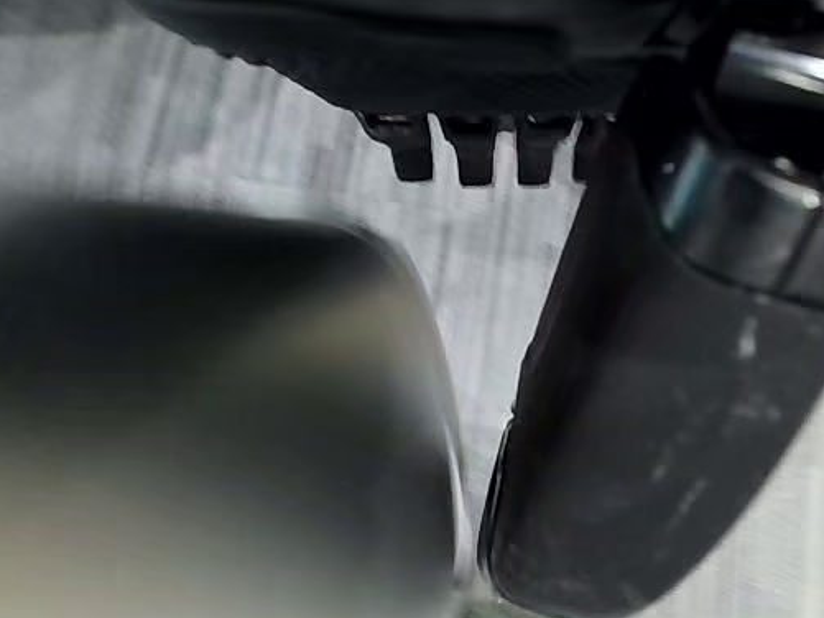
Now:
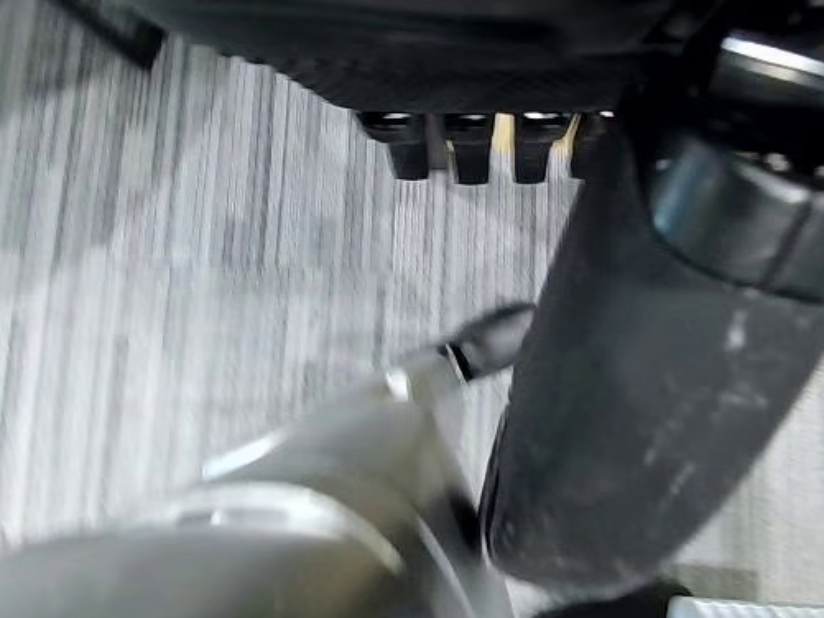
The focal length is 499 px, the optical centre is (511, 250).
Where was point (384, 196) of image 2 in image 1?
hidden
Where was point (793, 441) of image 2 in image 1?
[816, 413]
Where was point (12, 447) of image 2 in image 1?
hidden
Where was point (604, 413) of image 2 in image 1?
on the gripper
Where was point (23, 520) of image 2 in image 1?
hidden
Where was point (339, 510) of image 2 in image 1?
hidden
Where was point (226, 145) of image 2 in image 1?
hidden
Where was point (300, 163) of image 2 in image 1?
hidden
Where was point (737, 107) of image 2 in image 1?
on the gripper
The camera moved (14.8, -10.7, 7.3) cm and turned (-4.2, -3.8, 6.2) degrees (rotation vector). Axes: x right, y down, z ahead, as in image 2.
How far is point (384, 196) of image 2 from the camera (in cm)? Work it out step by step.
In image 1: hidden, so can't triangulate
Estimated depth ≈ 65.6 cm
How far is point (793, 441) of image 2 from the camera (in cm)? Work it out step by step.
In image 1: (816, 413)
Lens distortion: small
Without the rotation = (816, 413) rotated by (4.2, 3.8, -6.2) degrees = (872, 344)
Disparity in y = 344 - 441 = -97 px
Pixels from centre = 344 - 250 = 94 px
Depth = (focal length × move down - pixels from centre × move ahead) / disparity = (499 × (-10.7) - 94 × 7.3) / (-97) = (-5339.3 - 686.2) / (-97) = -6025.5 / (-97) = 62.1 cm
